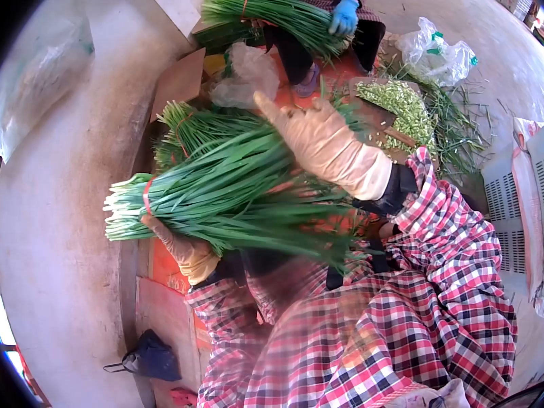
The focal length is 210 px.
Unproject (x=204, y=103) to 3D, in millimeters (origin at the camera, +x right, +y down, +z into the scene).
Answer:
(-362, -521, 966)

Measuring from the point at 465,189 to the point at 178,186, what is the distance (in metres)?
1.042

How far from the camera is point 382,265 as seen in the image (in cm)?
36.6

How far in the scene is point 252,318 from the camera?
0.347m

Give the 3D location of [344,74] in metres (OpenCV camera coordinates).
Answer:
(0.357, -0.666, 0.875)

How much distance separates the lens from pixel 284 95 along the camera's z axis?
93.0 cm

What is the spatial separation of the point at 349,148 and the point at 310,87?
0.819m

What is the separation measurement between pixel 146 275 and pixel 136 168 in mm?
611

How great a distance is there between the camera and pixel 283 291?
0.442m

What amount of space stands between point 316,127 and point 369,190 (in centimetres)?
9.6

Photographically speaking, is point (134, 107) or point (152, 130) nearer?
point (134, 107)

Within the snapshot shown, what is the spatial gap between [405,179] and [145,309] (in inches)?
52.64

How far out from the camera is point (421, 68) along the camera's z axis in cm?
72.1

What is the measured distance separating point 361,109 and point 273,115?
59.3 cm

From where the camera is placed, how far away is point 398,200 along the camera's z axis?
217 mm

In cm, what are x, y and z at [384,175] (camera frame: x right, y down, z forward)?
(12.8, -3.4, 21.3)

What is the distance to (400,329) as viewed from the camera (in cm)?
16.1

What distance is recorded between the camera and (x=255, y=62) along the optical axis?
85.5cm

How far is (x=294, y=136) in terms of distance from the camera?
0.239 metres
